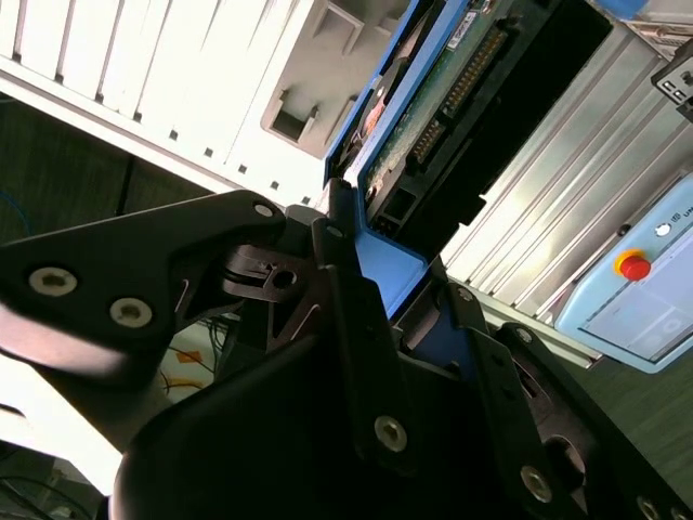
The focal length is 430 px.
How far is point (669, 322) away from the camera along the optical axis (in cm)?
56.2

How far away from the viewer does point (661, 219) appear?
0.471 m

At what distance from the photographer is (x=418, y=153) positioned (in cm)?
12.8

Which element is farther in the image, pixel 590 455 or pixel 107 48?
pixel 107 48

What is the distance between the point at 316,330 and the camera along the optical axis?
0.303 ft

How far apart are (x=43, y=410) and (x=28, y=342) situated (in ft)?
0.042

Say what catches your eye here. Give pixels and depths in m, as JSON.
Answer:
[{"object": "disk", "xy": [455, 98], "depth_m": 0.121}, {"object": "red button", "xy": [633, 265], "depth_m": 0.484}]

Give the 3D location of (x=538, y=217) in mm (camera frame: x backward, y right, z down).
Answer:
(-516, 233, -49)

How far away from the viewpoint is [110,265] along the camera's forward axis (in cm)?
7.5

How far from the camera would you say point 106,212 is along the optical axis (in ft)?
4.591

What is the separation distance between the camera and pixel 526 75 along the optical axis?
114mm

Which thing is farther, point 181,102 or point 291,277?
point 181,102

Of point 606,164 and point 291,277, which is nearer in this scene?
point 291,277

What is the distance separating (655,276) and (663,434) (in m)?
2.147

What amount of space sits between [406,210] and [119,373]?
9.3 centimetres

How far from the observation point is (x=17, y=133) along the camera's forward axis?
4.145 feet

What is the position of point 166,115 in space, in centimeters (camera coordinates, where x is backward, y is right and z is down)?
(-44.9, -18.9, -15.0)

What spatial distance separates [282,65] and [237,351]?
40.02 inches
